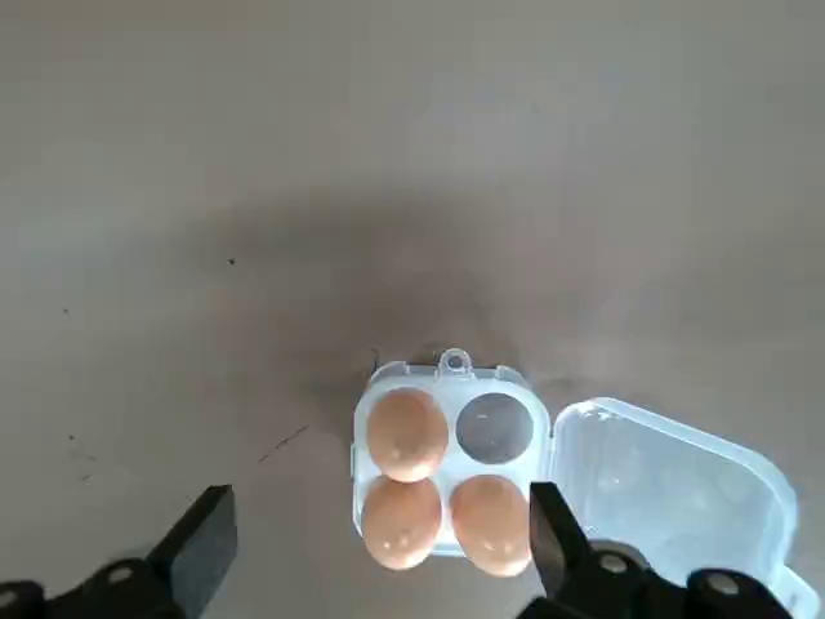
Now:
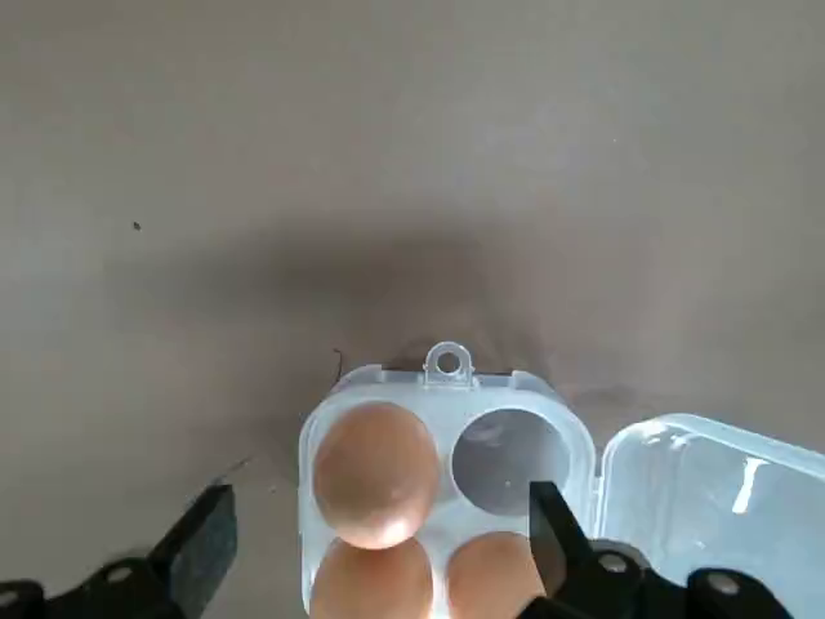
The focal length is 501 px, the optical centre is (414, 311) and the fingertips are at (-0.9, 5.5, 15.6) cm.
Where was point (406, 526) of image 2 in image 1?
[426, 469]
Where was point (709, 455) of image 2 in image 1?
[623, 426]
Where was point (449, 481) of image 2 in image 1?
[454, 441]
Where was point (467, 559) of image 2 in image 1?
[464, 492]
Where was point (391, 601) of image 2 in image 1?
[414, 518]
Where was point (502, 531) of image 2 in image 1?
[488, 474]
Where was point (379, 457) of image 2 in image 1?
[409, 425]
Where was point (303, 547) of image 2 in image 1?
[355, 485]
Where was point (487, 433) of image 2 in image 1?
[480, 408]
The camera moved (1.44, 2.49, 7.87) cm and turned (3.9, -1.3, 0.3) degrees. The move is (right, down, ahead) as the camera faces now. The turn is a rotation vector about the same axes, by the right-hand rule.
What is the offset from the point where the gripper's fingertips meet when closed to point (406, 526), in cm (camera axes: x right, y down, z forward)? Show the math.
Same point in image 1: (426, 469)
Lens distortion: small
Corrected for the turn = (426, 469) rotated by (-3.9, 1.3, -0.3) degrees = (439, 507)
Parallax in x = 439 - 406 = 33 px
Pixels from centre = 439 - 414 = 25 px
Depth = (focal length * move right - pixels from centre * move ahead) / parallax = (501 * 1.44 - 25 * 7.87) / 33 = (721.44 - 196.75) / 33 = 524.69 / 33 = 15.9 cm
Right of the camera = (x - centre x) * depth / focal length = (406 - 414) * 15.9 / 501 = -0.3 cm
Down from the camera = (y - centre y) * depth / focal length = (526 - 311) * 15.9 / 501 = 6.8 cm
From the fingertips = (right, down, depth) - fingertips = (-0.3, 6.8, 15.9) - (-0.9, 5.5, 15.6) = (0.6, 1.3, 0.3) cm
If I closed now, would that point be between the fingertips? maybe
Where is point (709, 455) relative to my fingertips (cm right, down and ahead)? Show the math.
Same point in image 1: (623, 426)
Lens distortion: small
Corrected for the turn = (623, 426) rotated by (-3.9, 1.3, -0.3) degrees = (641, 463)
Parallax in x = 641 - 709 = -68 px
Pixels from centre = 641 - 414 = 227 px
Depth = (focal length * move right - pixels from centre * move ahead) / parallax = (501 * 1.44 - 227 * 7.87) / (-68) = (721.44 - 1786.49) / (-68) = -1065.05 / (-68) = 15.7 cm
Right of the camera ≈ 9.4 cm
Down from the camera ≈ 4.6 cm
From the fingertips = (right, down, depth) - fingertips = (9.4, 4.6, 15.7) - (-0.9, 5.5, 15.6) = (10.3, -0.9, 0.1) cm
If I closed now, would that point be between the fingertips? no
